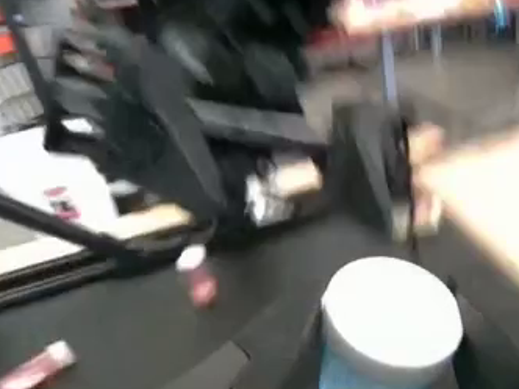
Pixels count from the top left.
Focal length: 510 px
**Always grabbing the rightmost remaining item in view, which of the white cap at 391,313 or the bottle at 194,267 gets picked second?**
the bottle

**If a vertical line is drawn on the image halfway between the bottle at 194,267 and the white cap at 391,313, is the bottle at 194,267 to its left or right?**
left

